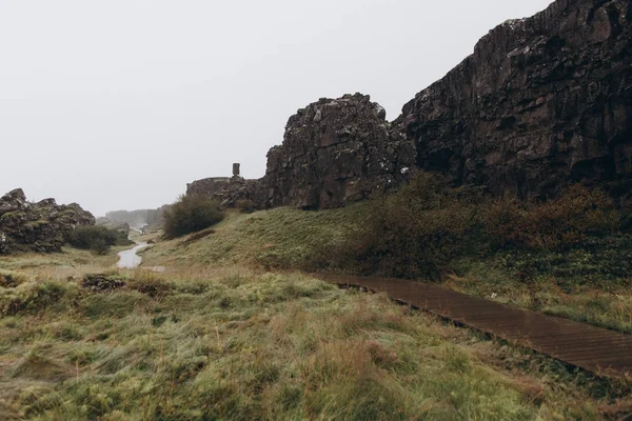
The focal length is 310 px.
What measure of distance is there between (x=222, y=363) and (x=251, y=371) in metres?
0.49

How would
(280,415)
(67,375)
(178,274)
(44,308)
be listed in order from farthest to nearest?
(178,274) > (44,308) > (67,375) > (280,415)

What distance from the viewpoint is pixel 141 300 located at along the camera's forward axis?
832cm

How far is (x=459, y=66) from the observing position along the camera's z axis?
20875mm

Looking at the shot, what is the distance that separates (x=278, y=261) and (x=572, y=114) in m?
17.3

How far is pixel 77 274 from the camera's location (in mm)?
10250

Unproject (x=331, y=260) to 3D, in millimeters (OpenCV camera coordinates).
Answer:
(868, 2844, 17672)

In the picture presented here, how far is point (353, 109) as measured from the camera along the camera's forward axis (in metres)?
28.5

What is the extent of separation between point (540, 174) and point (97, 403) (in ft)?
61.4

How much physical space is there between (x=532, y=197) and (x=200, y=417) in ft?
57.5

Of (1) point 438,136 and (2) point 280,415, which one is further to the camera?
(1) point 438,136

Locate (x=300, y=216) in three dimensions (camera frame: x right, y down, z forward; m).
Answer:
(-1.41, 0.54, 28.72)

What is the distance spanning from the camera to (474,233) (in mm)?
15688

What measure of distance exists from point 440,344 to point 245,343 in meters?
3.75

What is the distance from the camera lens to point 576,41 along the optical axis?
47.8 feet

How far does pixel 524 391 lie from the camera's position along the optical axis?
4465 millimetres

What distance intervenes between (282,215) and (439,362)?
26.6 metres

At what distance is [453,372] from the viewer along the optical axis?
499 cm

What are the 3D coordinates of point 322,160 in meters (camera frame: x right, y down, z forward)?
(0.64, -4.65, 28.91)

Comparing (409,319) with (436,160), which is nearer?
(409,319)

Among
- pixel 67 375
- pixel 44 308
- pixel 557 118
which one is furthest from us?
pixel 557 118

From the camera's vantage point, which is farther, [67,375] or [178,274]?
[178,274]

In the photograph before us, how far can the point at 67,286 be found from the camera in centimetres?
837
